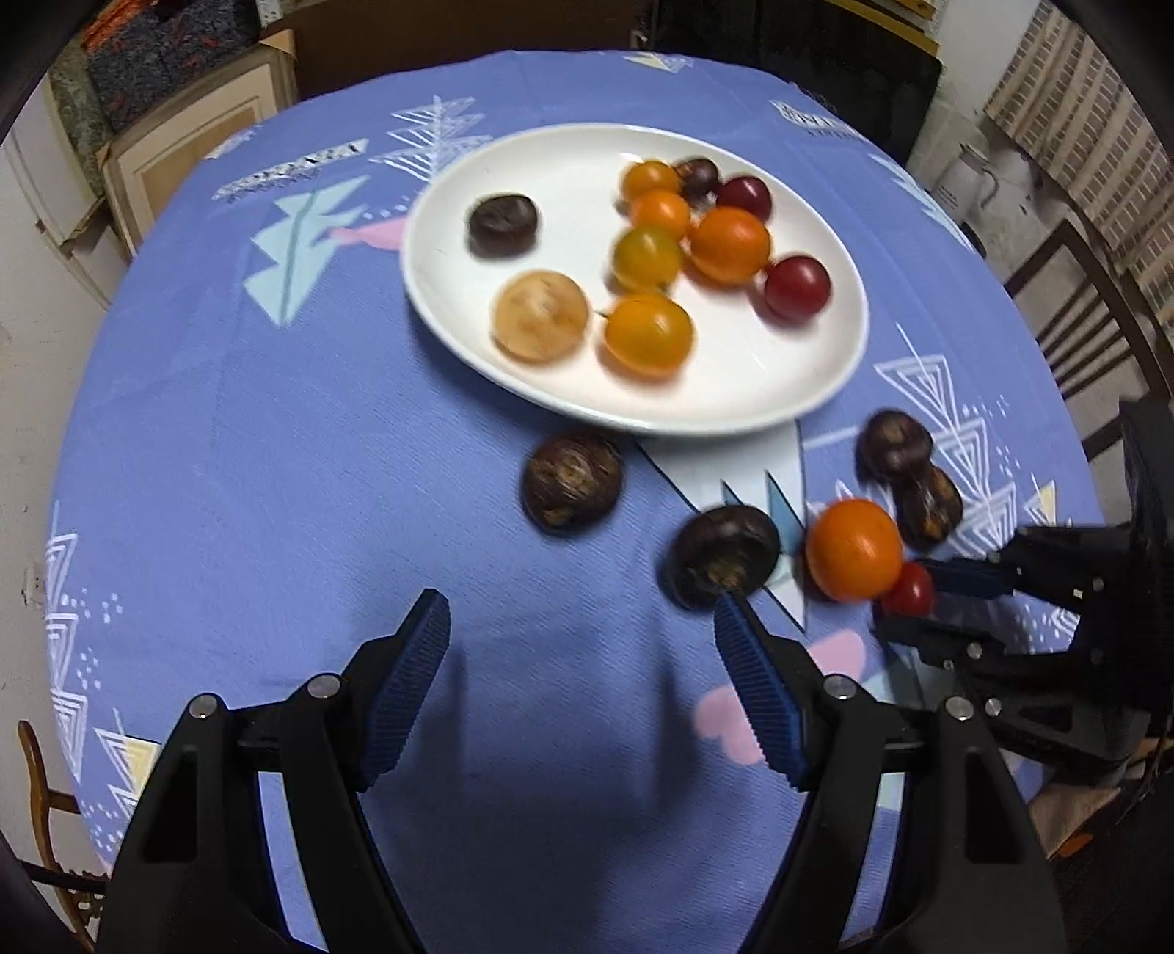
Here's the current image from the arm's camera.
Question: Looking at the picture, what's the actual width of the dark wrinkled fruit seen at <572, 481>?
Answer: Roughly 3.8 cm.

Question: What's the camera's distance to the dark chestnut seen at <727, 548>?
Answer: Roughly 15.3 cm.

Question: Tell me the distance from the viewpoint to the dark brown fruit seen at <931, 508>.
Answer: Roughly 17.4 cm.

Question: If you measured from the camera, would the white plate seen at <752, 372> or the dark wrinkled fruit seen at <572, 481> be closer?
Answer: The dark wrinkled fruit.

